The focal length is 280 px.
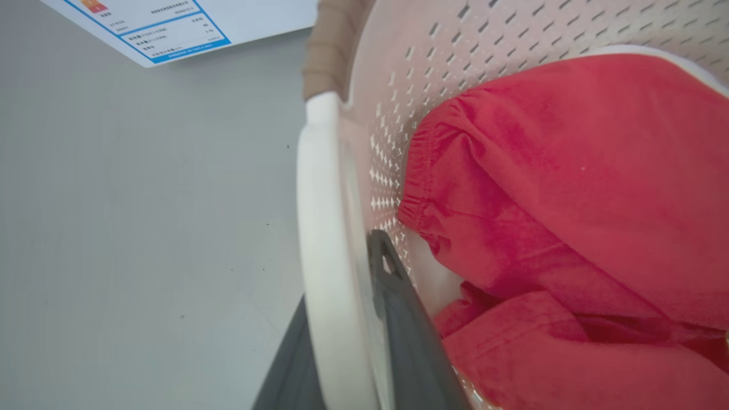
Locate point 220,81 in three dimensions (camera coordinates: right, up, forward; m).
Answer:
(-0.111, 0.090, 0.216)

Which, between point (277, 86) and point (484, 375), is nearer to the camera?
point (484, 375)

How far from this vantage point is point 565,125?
0.14 metres

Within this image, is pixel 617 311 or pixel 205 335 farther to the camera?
pixel 205 335

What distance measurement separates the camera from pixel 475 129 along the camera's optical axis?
14.4 centimetres

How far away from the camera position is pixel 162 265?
0.24 m

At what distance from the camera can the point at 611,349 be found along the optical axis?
4.87 inches

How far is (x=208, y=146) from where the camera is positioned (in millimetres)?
225

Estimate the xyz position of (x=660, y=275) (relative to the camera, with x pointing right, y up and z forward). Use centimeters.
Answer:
(14.1, -3.7, 12.5)

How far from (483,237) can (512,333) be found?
0.05 m

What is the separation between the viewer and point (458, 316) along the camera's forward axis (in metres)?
0.16

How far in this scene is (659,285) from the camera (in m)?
0.12

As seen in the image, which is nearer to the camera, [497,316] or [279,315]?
[497,316]

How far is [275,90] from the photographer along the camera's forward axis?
210 millimetres

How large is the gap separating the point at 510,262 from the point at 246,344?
0.21 m

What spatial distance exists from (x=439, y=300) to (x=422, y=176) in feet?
0.27

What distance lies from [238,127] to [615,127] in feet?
0.78

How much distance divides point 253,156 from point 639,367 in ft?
0.84

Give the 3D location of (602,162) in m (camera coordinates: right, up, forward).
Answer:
(0.117, 0.017, 0.132)

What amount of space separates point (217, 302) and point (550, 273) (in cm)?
23.9

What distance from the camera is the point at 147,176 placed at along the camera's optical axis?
235 mm
